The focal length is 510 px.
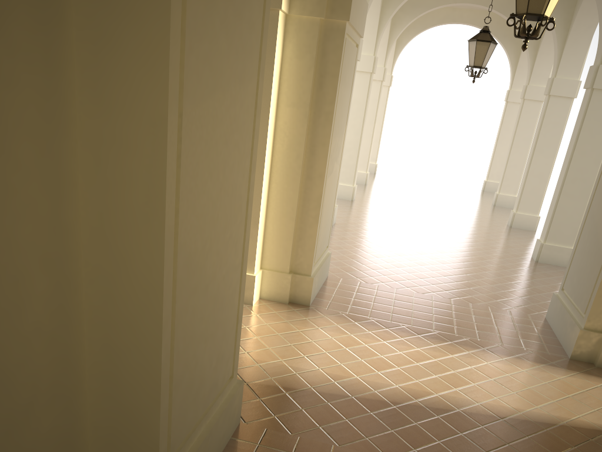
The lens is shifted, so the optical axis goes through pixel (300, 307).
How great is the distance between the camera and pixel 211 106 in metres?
2.72

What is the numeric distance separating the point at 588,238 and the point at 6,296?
7.22 metres

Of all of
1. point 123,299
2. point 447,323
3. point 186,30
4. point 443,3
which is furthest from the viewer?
point 443,3

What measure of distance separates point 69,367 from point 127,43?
5.24ft

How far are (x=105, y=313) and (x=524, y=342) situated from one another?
5.98m

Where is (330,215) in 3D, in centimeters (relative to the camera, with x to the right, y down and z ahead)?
(44, -141, 783)

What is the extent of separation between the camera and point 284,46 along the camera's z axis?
6.14 metres

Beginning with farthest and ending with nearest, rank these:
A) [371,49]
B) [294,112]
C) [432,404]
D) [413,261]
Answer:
[371,49] → [413,261] → [294,112] → [432,404]

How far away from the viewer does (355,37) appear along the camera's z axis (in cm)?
683

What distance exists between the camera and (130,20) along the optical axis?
7.11 ft

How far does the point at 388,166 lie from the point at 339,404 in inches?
905

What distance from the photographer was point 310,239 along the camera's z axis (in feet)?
23.0

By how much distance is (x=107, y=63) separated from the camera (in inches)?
88.6

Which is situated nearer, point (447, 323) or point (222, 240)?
point (222, 240)

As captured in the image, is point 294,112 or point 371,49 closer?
point 294,112

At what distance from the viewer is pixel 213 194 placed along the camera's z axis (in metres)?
2.99

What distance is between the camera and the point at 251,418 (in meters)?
4.62

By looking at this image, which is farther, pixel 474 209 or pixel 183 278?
pixel 474 209

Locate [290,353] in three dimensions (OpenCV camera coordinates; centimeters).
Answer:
(-12, 52, 587)

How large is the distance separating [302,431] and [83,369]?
87.1 inches

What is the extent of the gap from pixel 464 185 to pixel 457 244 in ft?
39.6

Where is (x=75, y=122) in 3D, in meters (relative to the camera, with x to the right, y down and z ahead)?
(-1.04, -0.85, 2.37)

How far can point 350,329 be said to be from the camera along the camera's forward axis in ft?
22.0
